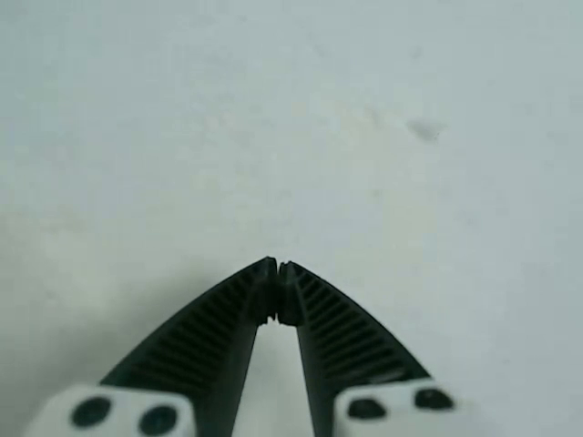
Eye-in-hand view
From the viewpoint of this photo, the point at (x=84, y=233) is 0.15 m away.
Along the camera's viewing axis, the point at (x=419, y=413) is 0.07 m out.
Seen from the camera, the point at (x=290, y=178) lies at a depth of 0.16 m.
From the camera's viewpoint, the farther of the point at (x=167, y=392) and the point at (x=531, y=18) is the point at (x=531, y=18).
